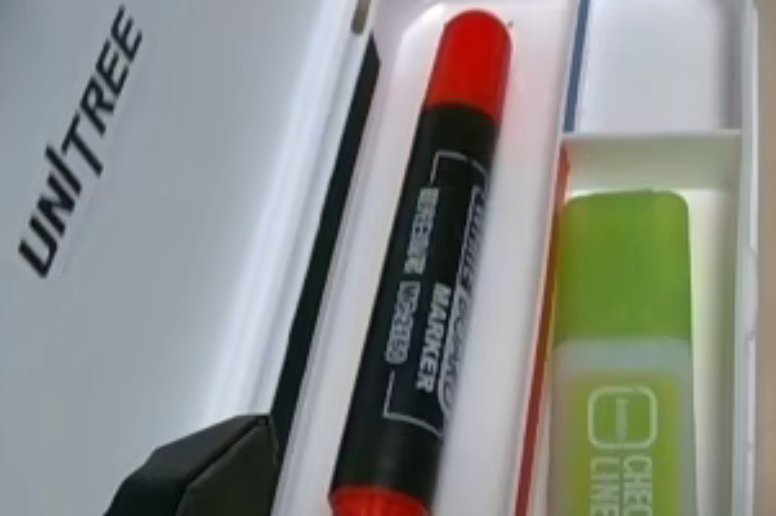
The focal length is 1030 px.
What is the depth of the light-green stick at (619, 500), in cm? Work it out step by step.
Real size ≈ 2.3 cm
Opposite edges: (550, 500), (694, 500)
Apparent size = 694 - 550 = 144 px
Distance = focal length · real size / apparent size = 1030 · 2.3 / 144 = 16.5 cm
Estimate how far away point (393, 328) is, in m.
0.184
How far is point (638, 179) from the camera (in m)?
0.208
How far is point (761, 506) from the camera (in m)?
0.174
